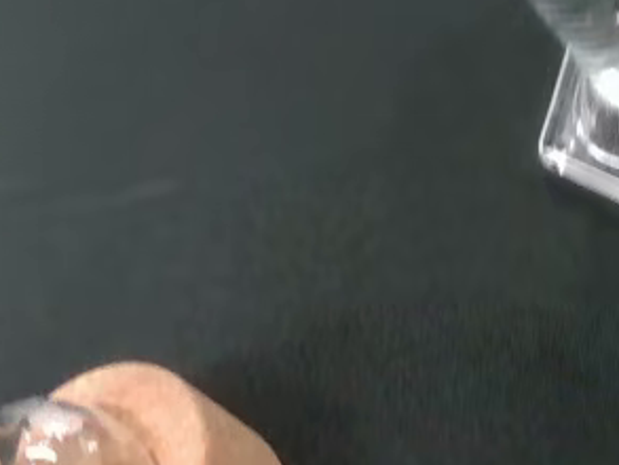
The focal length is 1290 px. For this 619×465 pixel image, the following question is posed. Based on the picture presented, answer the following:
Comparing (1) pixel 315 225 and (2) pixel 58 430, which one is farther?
(1) pixel 315 225

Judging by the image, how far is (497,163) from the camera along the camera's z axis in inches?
11.59

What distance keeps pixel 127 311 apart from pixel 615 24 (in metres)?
0.16

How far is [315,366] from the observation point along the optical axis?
292mm

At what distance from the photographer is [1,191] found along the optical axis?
1.432 ft

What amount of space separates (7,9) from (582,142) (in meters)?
0.32

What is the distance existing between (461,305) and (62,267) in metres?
0.15

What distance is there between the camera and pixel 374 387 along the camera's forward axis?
277 millimetres

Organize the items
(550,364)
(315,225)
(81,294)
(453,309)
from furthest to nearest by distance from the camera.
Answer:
(81,294), (315,225), (453,309), (550,364)

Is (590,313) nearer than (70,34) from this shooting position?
Yes

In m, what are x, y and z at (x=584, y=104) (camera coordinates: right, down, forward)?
(0.059, -0.028, 0.280)

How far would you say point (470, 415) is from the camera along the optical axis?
25.8 cm

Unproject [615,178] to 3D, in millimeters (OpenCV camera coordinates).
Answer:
(62, -11, 266)

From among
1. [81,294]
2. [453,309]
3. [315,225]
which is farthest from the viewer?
[81,294]

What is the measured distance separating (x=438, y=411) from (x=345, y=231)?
0.06 meters

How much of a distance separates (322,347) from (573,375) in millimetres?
65

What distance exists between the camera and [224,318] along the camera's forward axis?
322 mm

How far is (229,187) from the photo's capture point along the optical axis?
0.35 metres

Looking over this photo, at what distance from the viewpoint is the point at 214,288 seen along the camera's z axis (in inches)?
13.05

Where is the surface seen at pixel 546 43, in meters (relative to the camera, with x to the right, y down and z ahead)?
(0.056, -0.045, 0.309)

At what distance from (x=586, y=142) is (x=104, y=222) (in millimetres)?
162

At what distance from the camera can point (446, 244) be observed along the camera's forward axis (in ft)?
0.95
